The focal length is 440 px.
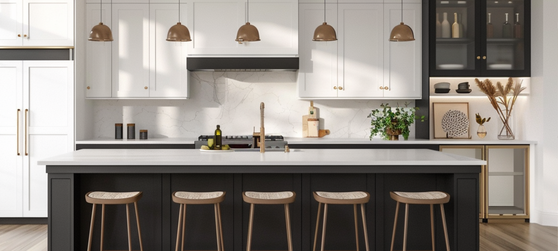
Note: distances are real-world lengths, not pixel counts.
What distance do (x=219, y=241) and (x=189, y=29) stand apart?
9.01 ft

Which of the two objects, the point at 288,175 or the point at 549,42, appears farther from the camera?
the point at 549,42

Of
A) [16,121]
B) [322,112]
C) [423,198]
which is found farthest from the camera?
[322,112]

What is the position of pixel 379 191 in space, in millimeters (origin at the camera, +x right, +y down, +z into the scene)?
(760, 495, 3318)

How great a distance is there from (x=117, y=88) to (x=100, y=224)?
2.14 metres

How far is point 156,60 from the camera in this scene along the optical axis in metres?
5.02

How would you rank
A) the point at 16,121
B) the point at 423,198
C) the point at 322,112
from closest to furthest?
the point at 423,198
the point at 16,121
the point at 322,112

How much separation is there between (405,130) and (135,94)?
122 inches

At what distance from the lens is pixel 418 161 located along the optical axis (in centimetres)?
298

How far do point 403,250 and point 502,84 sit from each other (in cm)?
308

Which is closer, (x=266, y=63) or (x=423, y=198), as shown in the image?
(x=423, y=198)

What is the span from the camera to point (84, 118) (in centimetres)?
507

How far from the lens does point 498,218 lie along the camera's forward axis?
4.81m

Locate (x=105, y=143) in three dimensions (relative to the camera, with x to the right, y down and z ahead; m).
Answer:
(-1.87, 0.20, 4.75)

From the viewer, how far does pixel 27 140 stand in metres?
4.68

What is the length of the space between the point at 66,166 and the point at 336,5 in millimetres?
3372

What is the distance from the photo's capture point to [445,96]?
5.23 metres

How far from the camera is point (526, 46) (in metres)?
4.91

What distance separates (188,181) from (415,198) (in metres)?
1.63

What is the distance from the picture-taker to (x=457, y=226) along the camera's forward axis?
124 inches

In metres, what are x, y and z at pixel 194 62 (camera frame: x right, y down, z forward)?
(-0.93, -0.70, 4.89)

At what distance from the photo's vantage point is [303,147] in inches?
190
